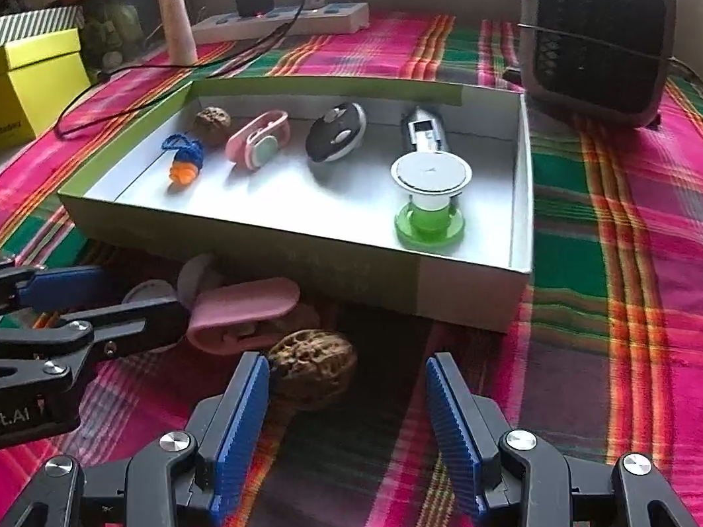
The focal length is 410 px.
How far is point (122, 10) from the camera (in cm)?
47.1
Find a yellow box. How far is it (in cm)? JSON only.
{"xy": [49, 69], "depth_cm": 37.8}
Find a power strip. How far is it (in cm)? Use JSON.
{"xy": [340, 18], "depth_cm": 42.3}
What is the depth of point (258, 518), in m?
0.111
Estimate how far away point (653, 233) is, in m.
0.174
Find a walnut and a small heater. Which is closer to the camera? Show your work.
Walnut: at (314, 364), depth ≈ 12.3 cm
Small heater: at (597, 6), depth ≈ 19.4 cm
Depths: 12.3 < 19.4
Closer: walnut
